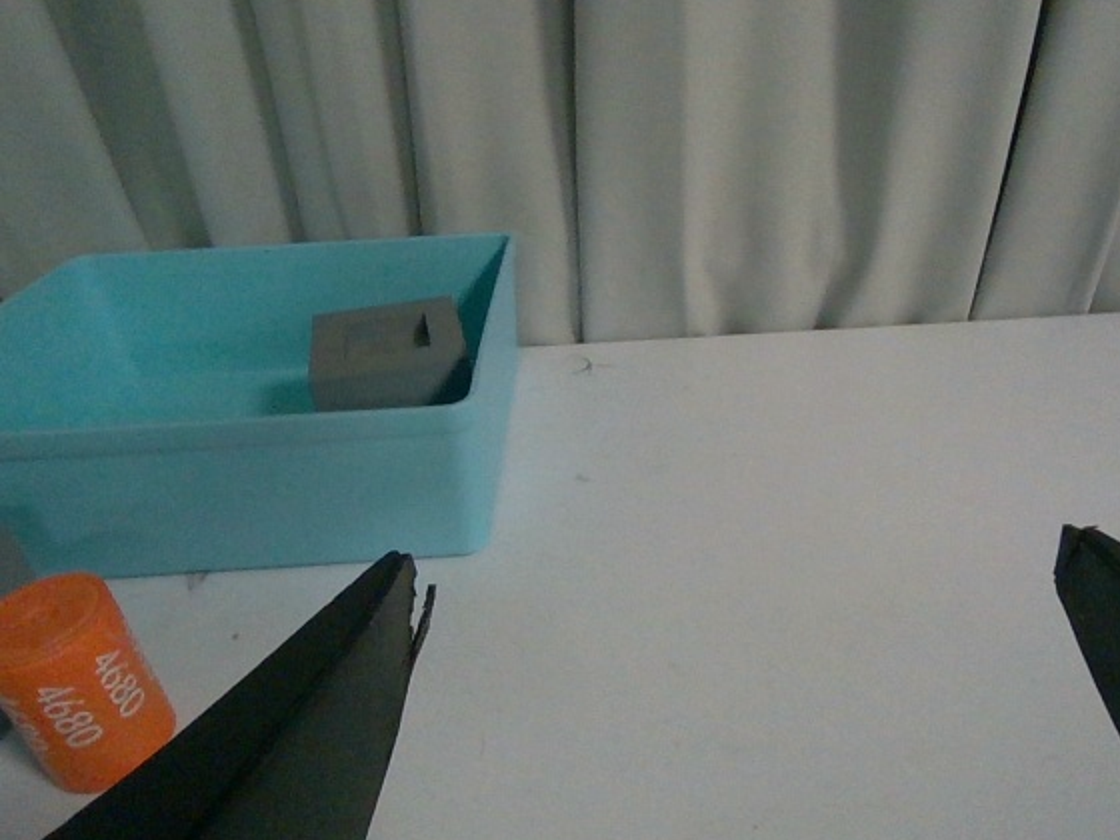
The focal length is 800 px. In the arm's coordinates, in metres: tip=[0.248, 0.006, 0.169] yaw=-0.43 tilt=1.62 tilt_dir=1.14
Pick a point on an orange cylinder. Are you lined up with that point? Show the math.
Orange cylinder: at (83, 695)
Spot straight below the gripper: below the image
Gap right in the image ≈ -0.227 m
Gap up in the image ≈ 0.130 m
Image right, in the arm's axes = (cos(yaw), sin(yaw)) = (cos(-0.43), sin(-0.43)) = (0.909, -0.417)
Image up, in the arm's axes = (-sin(yaw), cos(yaw)) = (0.417, 0.909)
Move = gap right · image right + gap up · image up = -0.227 · (0.909, -0.417) + 0.130 · (0.417, 0.909) = (-0.152, 0.213) m
Target = tip + move = (0.248, 0.006) + (-0.152, 0.213) = (0.096, 0.219) m
Distance to move = √((-0.152)² + 0.213²) = 0.262 m
Lined up (within 0.02 m)? 0.262 ≥ 0.02, so no
